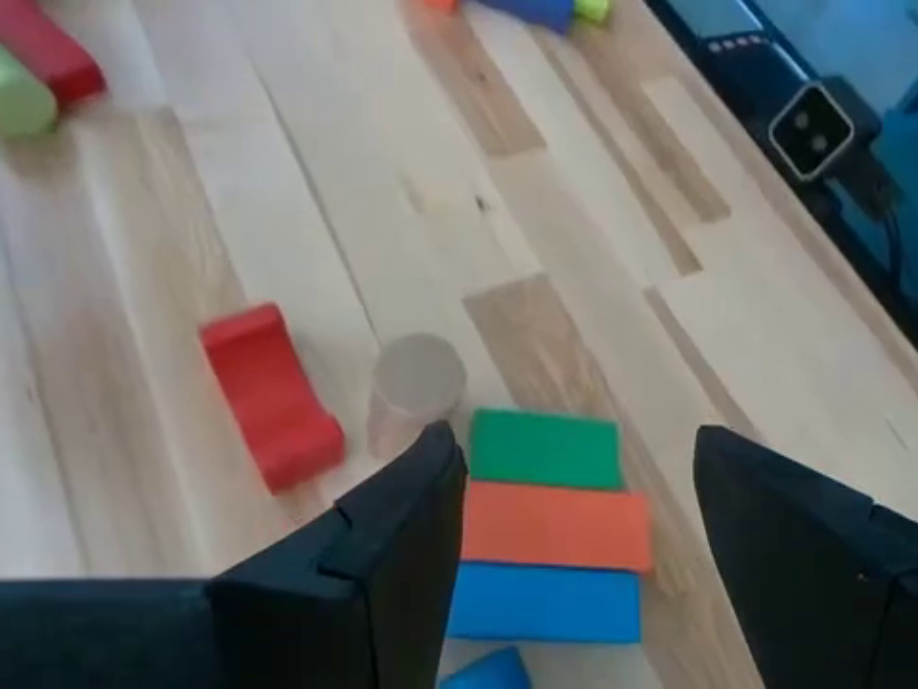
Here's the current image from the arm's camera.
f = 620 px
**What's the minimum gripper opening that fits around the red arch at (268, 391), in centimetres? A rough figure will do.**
That'd be about 3 cm.

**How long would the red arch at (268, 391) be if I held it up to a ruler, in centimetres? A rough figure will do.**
Probably 7 cm.

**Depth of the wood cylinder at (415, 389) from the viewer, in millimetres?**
The wood cylinder at (415, 389) sits about 197 mm away.

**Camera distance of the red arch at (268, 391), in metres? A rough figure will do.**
Roughly 0.23 m from the viewpoint.

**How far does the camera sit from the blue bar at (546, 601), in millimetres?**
I'd say 221 mm.

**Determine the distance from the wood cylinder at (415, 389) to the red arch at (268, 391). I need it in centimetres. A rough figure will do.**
Straight line: 7 cm.

